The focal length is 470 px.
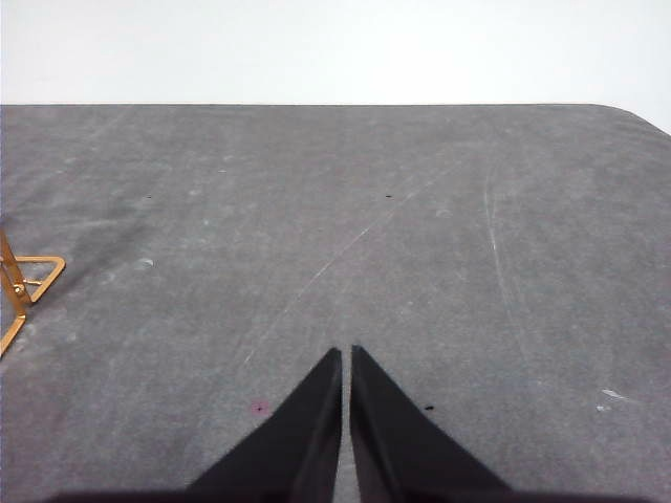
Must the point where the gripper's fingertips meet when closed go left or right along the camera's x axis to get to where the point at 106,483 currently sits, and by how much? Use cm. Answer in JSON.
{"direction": "left", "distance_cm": 10.8}

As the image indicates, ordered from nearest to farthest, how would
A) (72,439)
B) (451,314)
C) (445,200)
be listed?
(72,439) → (451,314) → (445,200)

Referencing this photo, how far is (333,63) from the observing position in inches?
25.80

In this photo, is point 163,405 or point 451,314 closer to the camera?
point 163,405

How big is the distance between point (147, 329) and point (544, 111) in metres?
0.604

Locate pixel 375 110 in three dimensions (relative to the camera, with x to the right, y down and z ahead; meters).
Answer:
(0.045, -0.198, 0.669)

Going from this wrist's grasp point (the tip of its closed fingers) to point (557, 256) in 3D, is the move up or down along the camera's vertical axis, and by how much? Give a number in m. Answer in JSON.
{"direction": "up", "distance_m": 0.025}

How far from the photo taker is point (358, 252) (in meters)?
0.371

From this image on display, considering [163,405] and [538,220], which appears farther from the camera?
[538,220]

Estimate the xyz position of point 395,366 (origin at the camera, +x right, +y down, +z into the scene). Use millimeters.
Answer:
(30, 67, 273)

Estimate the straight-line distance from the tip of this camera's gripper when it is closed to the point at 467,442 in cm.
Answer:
14.1

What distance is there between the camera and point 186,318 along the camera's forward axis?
30.5 centimetres

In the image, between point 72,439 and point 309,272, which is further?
point 309,272

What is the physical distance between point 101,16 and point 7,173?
26.6 centimetres

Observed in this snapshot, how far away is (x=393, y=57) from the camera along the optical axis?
0.654 metres

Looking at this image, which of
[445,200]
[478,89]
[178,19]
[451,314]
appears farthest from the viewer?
[478,89]

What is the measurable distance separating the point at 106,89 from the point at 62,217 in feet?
1.093

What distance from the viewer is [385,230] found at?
398mm

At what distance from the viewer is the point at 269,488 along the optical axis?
6.7cm

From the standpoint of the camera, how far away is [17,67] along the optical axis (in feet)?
2.108

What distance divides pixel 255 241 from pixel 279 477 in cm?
32.1

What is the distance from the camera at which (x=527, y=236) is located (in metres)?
0.393

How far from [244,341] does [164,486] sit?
9.3 cm

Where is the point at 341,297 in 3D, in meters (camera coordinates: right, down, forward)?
(-0.002, 0.032, 0.325)

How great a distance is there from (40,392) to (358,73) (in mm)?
553

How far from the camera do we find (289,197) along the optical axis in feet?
1.462

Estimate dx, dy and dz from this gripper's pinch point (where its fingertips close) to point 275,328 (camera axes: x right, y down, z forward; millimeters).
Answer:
(-44, 20, 175)
